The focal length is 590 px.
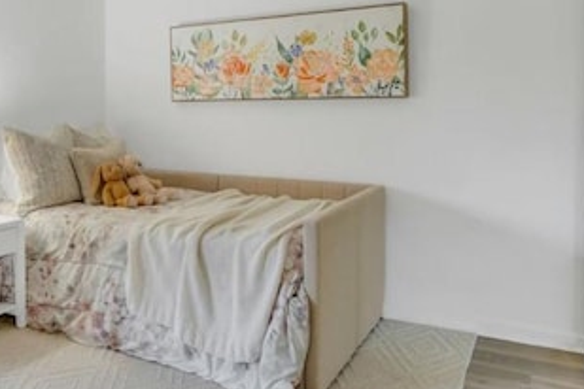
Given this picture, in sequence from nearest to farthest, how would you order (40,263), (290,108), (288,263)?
1. (288,263)
2. (40,263)
3. (290,108)

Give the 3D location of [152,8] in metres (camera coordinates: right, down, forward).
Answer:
(-0.99, -1.32, 3.99)

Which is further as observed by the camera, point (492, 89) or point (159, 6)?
point (159, 6)

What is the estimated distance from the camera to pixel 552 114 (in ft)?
10.4

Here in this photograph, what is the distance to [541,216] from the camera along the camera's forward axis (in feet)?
10.7

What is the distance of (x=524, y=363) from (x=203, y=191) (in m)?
1.95

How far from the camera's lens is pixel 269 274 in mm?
2502

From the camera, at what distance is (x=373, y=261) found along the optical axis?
330 cm

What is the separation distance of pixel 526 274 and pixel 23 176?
2715 millimetres

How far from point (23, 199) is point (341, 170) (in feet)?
6.10

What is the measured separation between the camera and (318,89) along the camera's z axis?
3562mm

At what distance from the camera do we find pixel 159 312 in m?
2.73

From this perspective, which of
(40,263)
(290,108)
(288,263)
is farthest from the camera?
(290,108)

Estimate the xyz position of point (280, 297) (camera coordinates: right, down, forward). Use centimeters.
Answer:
(-6, 41, 249)

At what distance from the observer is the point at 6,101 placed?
3.39 meters

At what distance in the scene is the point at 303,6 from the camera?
356 centimetres

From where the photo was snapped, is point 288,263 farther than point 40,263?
No

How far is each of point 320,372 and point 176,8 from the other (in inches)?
100

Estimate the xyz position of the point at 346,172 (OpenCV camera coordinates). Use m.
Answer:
(0.30, -0.14, 3.62)

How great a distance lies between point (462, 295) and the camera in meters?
3.48

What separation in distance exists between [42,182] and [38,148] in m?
0.21

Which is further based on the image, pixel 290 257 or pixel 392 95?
pixel 392 95

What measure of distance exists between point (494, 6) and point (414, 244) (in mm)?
1333
